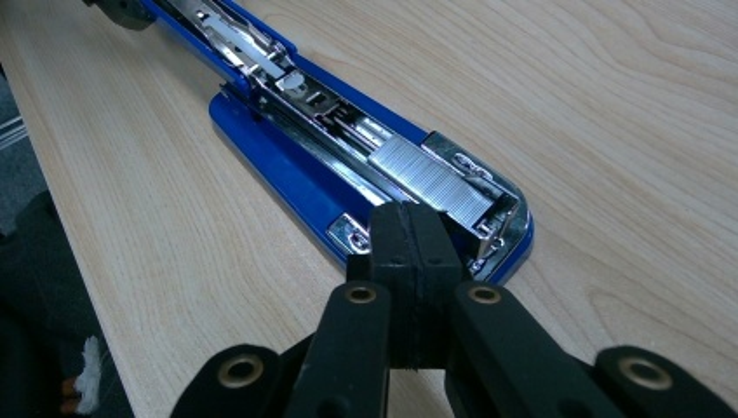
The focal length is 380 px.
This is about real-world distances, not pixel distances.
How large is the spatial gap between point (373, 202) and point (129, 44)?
0.175 m

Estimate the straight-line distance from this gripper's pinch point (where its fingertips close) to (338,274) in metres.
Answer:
0.030

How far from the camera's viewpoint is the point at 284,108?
13.1 centimetres

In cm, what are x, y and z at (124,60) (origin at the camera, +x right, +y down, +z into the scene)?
(-12.6, -7.7, 19.4)

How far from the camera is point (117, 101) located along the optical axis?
7.08 inches

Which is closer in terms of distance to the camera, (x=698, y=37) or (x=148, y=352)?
(x=148, y=352)

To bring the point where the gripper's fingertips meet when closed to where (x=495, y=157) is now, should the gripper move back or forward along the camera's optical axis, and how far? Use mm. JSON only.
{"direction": "forward", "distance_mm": 33}

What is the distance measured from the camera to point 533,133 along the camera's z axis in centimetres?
14.9

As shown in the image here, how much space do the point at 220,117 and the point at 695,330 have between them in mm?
179

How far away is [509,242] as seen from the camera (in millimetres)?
113

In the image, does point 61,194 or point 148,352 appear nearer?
point 148,352

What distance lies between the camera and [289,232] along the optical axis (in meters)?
0.138

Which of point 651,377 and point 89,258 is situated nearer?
point 651,377

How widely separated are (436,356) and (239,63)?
118mm

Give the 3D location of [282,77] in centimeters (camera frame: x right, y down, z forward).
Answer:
(-3.0, -4.6, 13.2)

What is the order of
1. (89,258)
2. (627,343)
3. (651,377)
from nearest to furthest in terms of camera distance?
(651,377), (627,343), (89,258)

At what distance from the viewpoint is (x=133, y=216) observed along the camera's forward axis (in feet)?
0.486

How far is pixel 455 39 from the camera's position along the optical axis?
17.9cm

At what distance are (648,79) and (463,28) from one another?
0.082 m

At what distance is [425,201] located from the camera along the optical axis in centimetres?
10.9

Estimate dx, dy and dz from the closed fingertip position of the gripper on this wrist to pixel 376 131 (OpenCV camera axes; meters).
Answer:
(-0.006, -0.031, 0.009)

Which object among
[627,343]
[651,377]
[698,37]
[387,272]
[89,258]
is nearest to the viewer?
[651,377]

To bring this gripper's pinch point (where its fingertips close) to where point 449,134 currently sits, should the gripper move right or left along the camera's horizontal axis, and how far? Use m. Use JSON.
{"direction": "right", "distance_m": 0.024}

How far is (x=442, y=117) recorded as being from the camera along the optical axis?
15.7 centimetres

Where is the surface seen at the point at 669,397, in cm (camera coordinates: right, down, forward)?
(3.8, 2.4, 4.8)

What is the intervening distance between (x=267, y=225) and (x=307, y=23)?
0.377 ft

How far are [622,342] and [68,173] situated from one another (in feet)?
0.713
